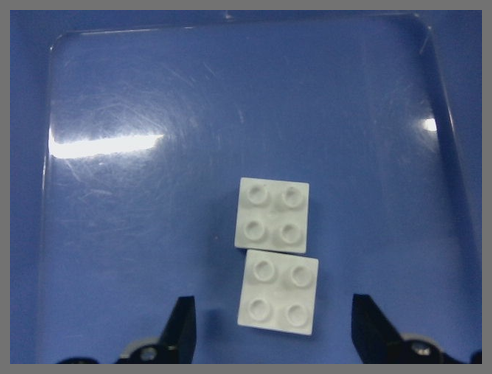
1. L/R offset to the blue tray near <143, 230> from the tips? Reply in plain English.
6.4 centimeters left, more or less.
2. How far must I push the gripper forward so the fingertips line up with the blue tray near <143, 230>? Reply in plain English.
The blue tray near <143, 230> is 1.6 centimeters ahead.
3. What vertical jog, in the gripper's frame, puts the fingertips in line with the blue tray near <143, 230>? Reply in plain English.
Shift 3.4 centimeters up to line up.
